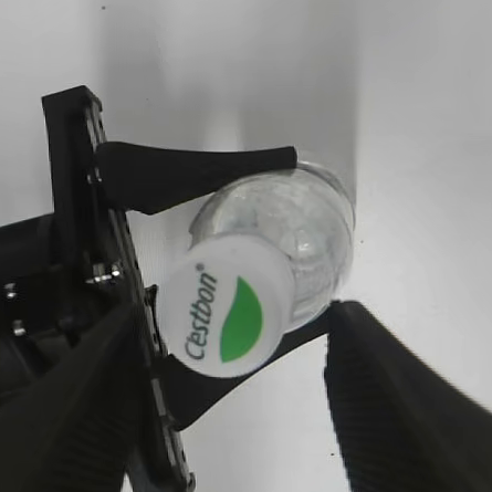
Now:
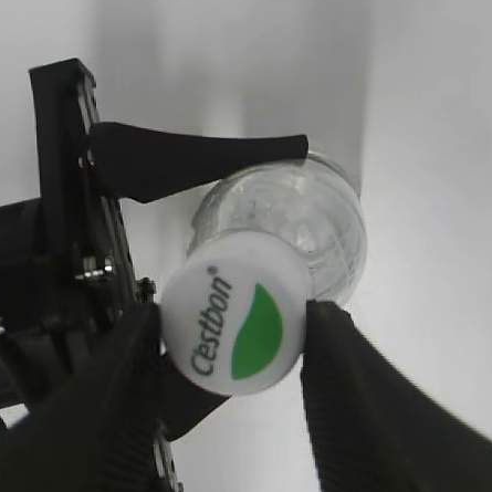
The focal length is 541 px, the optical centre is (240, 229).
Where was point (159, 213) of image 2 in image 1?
[167, 225]
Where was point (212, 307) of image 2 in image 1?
[201, 300]
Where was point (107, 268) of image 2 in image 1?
[115, 273]
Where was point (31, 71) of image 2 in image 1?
[43, 98]
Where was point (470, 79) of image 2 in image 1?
[452, 86]
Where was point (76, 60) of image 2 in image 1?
[84, 87]
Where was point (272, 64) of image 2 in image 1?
[266, 80]
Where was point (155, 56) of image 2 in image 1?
[157, 78]
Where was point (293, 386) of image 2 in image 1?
[299, 384]
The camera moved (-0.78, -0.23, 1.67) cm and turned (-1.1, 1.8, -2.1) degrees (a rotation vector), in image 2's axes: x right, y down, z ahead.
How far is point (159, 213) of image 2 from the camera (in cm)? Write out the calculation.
Match in image 1: (167, 225)
Lens distortion: small
With the camera's turn undone = (167, 225) rotated by (1.1, -1.8, 2.1) degrees = (150, 212)
Disparity in x = 150 - 159 = -9 px, too small to triangulate
Depth ≈ 29.8 cm
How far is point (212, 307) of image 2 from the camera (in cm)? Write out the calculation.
Match in image 1: (201, 300)
Lens distortion: small
With the camera's turn undone = (201, 300) rotated by (1.1, -1.8, 2.1) degrees = (182, 288)
Disparity in x = 182 - 212 = -30 px
Pixels from centre = 182 - 240 = -58 px
Depth = (focal length · move right - pixels from centre · move ahead) / disparity = (541 · (-0.78) - (-58) · 1.67) / (-30) = (-421.98 - (-96.86)) / (-30) = -325.12 / (-30) = 10.8 cm
